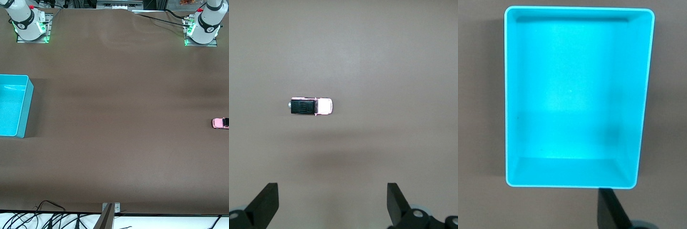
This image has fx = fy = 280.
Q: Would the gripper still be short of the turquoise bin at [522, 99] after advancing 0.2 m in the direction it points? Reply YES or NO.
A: YES
